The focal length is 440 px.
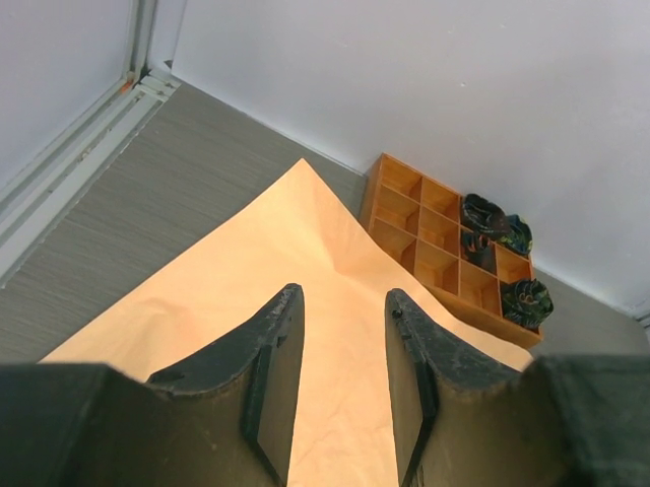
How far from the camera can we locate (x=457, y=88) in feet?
2.281

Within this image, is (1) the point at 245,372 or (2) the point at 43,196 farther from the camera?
(2) the point at 43,196

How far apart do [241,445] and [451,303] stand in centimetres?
65.4

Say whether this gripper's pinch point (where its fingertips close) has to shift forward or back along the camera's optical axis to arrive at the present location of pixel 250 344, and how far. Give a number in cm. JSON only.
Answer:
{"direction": "back", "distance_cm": 5.6}

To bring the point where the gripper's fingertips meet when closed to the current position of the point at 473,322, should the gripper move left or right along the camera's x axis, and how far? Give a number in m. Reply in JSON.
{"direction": "right", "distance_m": 0.235}

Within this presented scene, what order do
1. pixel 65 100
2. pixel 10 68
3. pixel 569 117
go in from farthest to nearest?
pixel 569 117 > pixel 65 100 > pixel 10 68

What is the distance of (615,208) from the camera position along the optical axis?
792 mm

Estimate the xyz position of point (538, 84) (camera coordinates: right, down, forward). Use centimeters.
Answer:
(33.3, -24.8, 66.4)

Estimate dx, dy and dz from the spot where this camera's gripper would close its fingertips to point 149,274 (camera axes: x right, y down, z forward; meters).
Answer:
(-0.214, 0.018, 0.385)

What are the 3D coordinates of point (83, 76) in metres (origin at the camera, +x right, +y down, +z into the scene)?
(-0.339, -0.235, 0.634)

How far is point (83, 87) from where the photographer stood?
0.649 metres

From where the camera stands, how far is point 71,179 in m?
0.578

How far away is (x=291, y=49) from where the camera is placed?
0.702 m

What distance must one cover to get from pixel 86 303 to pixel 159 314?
75mm

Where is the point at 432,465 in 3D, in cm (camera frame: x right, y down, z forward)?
(1.7, 3.5, 6.8)

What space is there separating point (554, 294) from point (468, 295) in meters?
0.274

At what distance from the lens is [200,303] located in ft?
1.750

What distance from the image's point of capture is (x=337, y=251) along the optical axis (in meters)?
0.649

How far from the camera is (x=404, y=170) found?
81.5cm

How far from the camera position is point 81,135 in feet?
2.112

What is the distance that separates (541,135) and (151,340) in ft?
2.193

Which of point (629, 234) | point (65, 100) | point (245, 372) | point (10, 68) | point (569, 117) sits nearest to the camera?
point (245, 372)

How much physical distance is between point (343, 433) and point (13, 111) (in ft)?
1.750

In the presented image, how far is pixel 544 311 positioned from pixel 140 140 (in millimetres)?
685

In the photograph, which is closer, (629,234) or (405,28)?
(405,28)

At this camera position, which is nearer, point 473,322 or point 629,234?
point 473,322

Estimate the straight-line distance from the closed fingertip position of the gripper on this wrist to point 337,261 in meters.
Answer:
0.504
